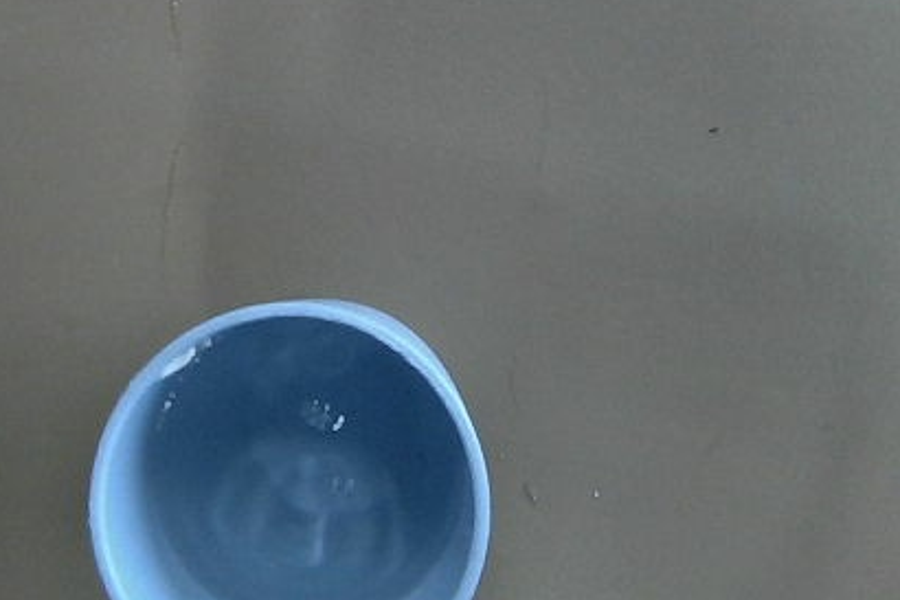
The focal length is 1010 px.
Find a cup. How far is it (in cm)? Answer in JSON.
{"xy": [290, 508], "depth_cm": 27.9}
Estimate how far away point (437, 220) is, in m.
0.30
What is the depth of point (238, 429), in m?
0.28
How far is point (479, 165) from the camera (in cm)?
30.1
